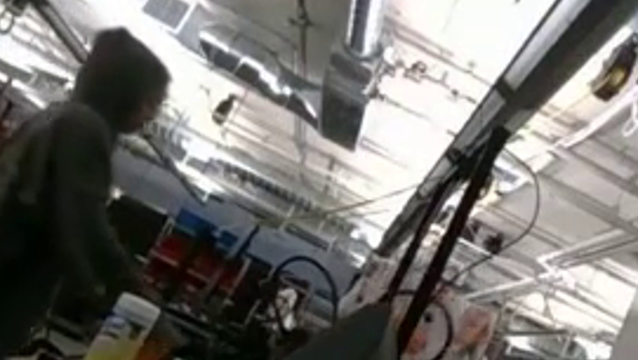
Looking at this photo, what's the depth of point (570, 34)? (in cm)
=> 240.8 cm
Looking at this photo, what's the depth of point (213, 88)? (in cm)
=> 621.0 cm
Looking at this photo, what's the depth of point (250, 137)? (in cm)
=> 611.3 cm
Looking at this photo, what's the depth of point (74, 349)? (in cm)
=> 216.9 cm
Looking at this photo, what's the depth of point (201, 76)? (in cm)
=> 622.8 cm
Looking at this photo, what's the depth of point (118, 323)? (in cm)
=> 213.6 cm
